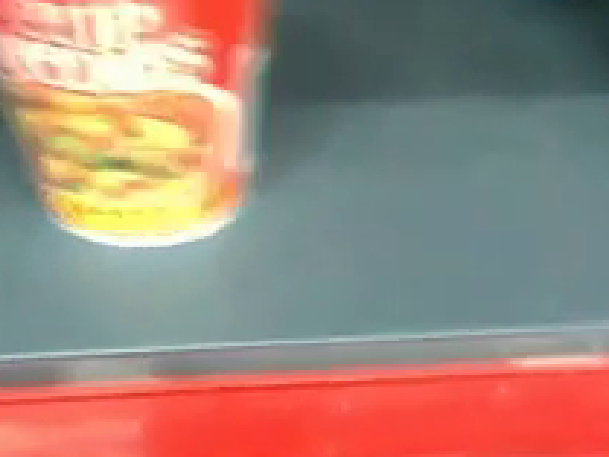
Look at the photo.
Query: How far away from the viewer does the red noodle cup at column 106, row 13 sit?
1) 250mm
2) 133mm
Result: 1) 250mm
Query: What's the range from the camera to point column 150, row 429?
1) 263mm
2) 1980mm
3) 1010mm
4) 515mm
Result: 1) 263mm
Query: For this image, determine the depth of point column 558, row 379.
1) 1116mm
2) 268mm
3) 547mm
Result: 2) 268mm
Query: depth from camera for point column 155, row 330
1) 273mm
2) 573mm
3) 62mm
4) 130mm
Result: 1) 273mm
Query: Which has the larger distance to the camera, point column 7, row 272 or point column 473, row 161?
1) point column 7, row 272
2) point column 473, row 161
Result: 2) point column 473, row 161
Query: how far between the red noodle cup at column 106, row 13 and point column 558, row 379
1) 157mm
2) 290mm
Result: 1) 157mm
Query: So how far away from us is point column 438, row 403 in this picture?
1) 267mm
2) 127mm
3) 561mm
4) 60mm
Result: 1) 267mm
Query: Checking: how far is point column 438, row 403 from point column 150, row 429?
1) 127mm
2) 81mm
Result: 2) 81mm
